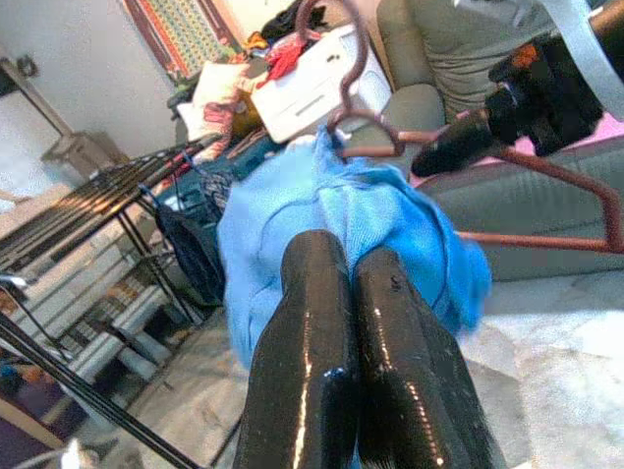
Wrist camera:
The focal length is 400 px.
Does the surface at (538, 397) sit beyond the 0.61 metres mark from the camera? True or false? Answer: true
Depth of the blue cloth at (321, 215) from the viewer? In m, please. Tell me briefly. Answer: Depth: 0.11 metres.
Tell me which of the surface at (318, 341) and the surface at (591, 286) is more distant from the lens. Tell me briefly. Answer: Farther: the surface at (591, 286)
Estimate the real-world distance between the surface at (592, 185) and the surface at (368, 251). In m, please. Tell me briefly. Answer: roughly 0.23 metres
